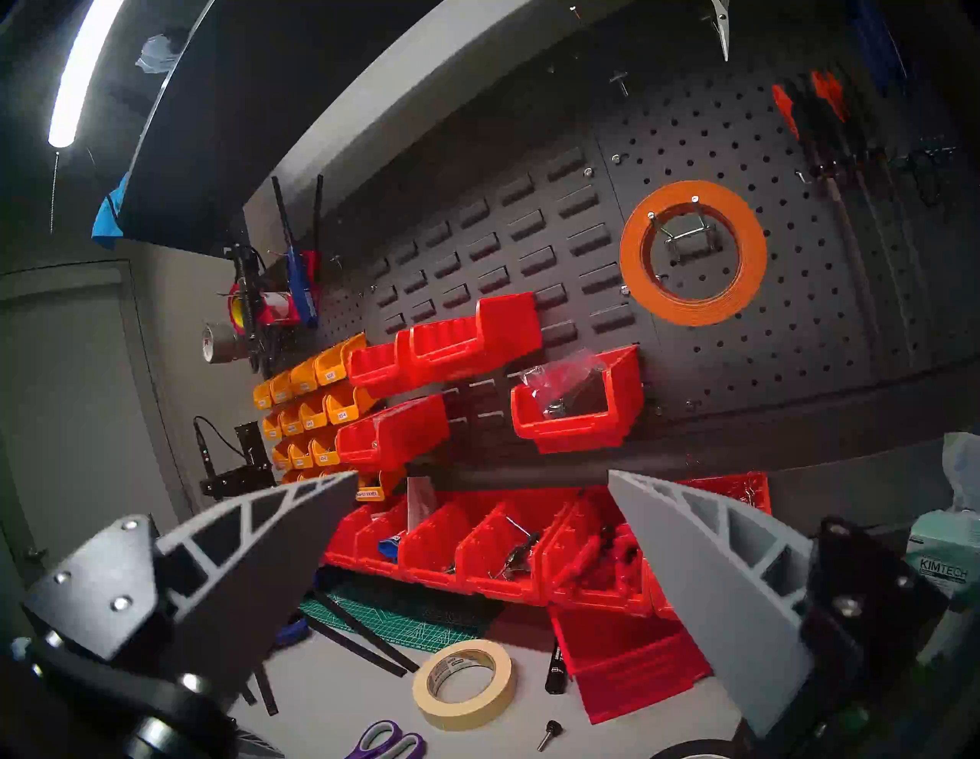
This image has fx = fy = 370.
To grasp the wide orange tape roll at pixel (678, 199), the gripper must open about 11.4 centimetres.
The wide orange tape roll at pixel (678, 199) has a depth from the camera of 27.4 centimetres.
